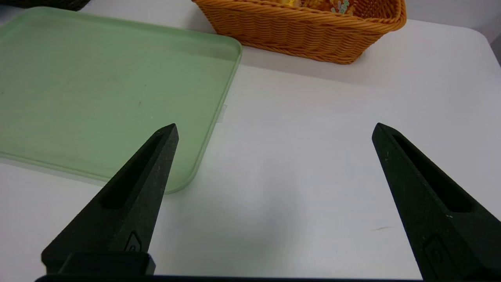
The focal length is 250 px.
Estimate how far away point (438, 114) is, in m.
0.342
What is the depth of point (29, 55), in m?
0.375
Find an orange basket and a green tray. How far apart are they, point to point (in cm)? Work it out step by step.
Orange basket: at (327, 36), depth ~ 34.0 cm
Green tray: at (107, 77), depth ~ 35.6 cm
Gap across the image ~ 31.1 cm
Depth gap = 35.6 - 34.0 = 1.6 cm
Distance = sqrt(gap across the image**2 + depth gap**2) = sqrt(31.1**2 + 1.6**2) = 31.1 cm
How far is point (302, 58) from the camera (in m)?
0.396
